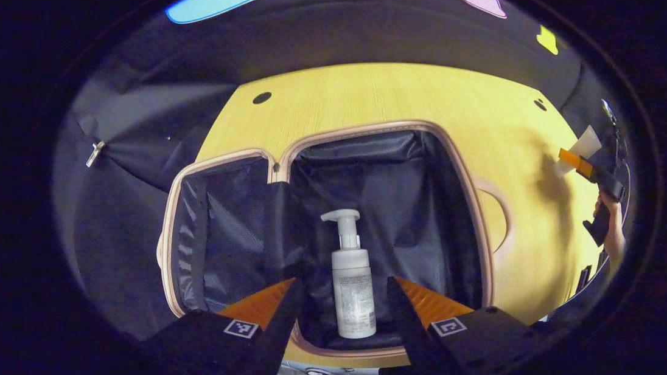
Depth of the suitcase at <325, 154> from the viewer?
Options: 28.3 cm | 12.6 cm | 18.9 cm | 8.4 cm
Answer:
28.3 cm
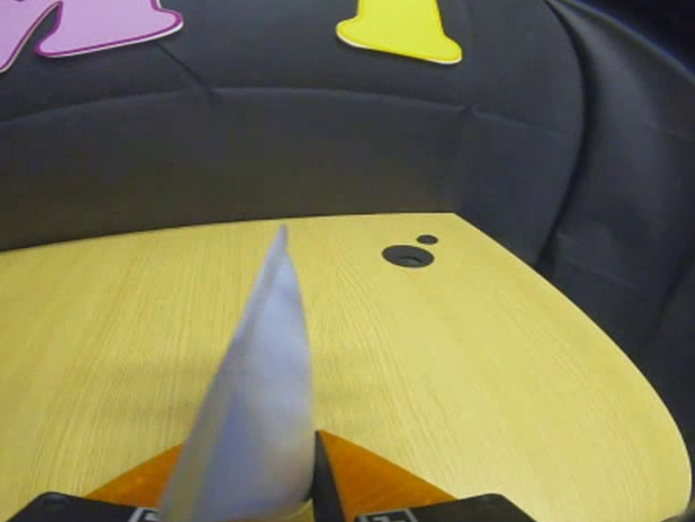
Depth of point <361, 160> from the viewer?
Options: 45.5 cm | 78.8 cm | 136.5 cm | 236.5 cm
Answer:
45.5 cm
